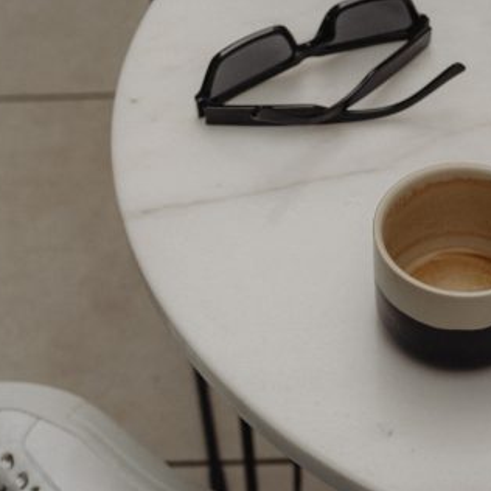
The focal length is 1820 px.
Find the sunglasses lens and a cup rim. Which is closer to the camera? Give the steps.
Sunglasses lens: at (250, 62), depth ≈ 98.6 cm
Cup rim: at (476, 174), depth ≈ 87.7 cm
Comparison: 87.7 < 98.6
Closer to the camera: cup rim
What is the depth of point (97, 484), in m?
1.035
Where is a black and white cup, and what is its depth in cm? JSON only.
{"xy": [468, 271], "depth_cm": 89.5}
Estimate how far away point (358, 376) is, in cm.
86.2
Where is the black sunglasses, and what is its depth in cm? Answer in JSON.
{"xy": [327, 39], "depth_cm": 100.3}
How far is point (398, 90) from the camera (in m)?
0.991
